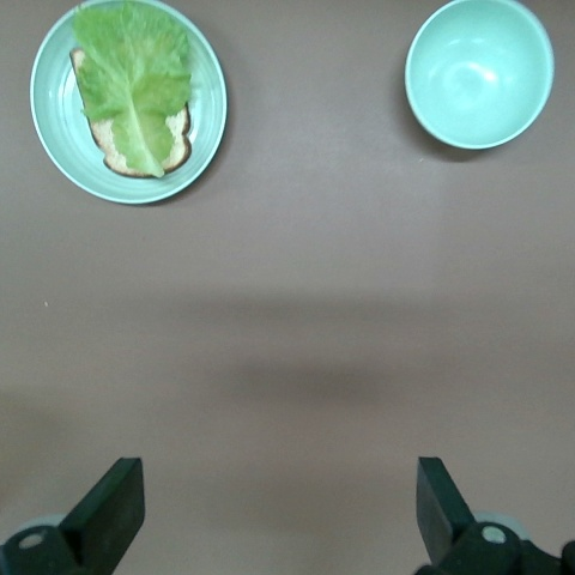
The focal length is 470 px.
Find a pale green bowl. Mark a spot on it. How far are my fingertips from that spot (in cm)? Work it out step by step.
Where the fingertips would meet: pixel (281, 468), depth ≈ 16.4 cm
Pale green bowl: pixel (480, 56), depth ≈ 46.0 cm
Forward = object depth − fingertip depth = 46.0 − 16.4 = 29.6 cm
Right of the fingertips ≈ 18.1 cm
Down from the fingertips ≈ -29.8 cm
Straight-line distance = √(forward² + right² + down²) = √(29.6² + 18.1² + (-29.8)²) = 45.7 cm
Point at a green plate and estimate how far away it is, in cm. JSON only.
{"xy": [55, 96], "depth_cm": 47.2}
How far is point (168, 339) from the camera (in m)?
0.527
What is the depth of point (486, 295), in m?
0.510
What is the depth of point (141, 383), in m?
0.537
